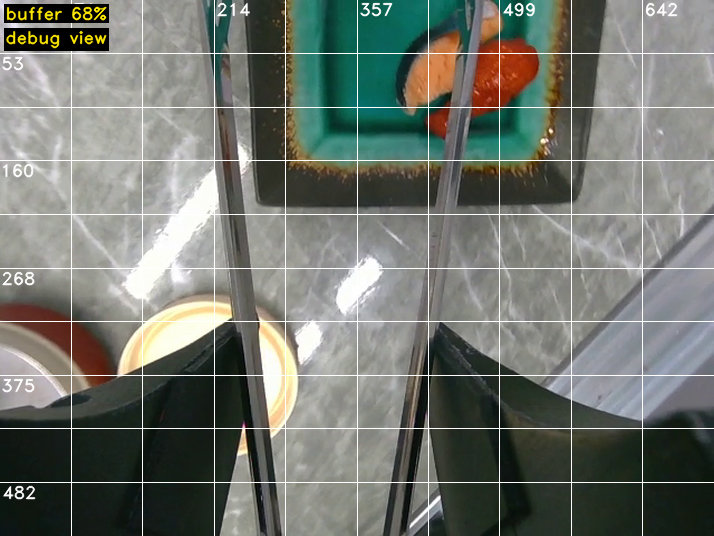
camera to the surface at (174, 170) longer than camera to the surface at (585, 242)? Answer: no
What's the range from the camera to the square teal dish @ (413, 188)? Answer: ~27.2 centimetres
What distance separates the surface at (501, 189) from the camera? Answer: ~27.6 centimetres
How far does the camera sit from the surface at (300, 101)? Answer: ~25.7 centimetres
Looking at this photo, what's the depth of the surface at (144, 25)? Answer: ~25.2 centimetres
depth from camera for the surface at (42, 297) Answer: ~28.4 centimetres
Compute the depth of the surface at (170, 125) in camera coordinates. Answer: ~26.7 centimetres
